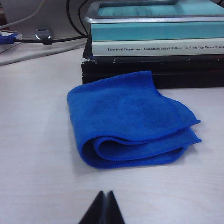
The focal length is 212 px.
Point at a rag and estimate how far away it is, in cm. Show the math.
Location: (130, 118)
Edge pixels: (73, 131), (191, 111)
Size in pixels = sqrt((191 - 73)^2 + (131 - 111)^2) = 120 px
Actual size ≈ 16.3 cm
Distance from the camera = focal length * actual size / size in pixels = 212 * 16.3 / 120 = 28.8 cm
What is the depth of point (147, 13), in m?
0.415
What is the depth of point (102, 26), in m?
0.366
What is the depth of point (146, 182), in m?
0.236
